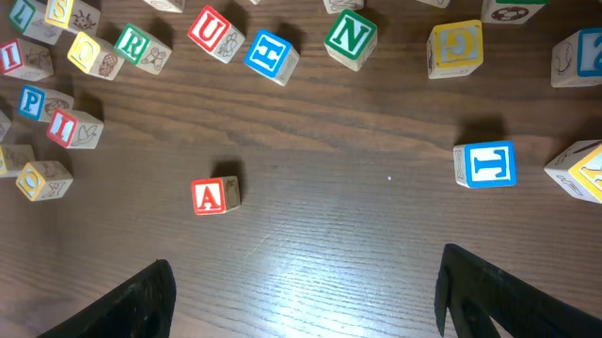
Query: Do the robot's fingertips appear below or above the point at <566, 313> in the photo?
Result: Above
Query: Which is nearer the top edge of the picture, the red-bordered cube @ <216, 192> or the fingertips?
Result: The red-bordered cube @ <216, 192>
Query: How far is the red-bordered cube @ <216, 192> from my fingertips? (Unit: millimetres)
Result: About 171 millimetres
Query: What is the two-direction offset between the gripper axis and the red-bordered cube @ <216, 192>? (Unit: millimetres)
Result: Left: 68 millimetres; down: 52 millimetres
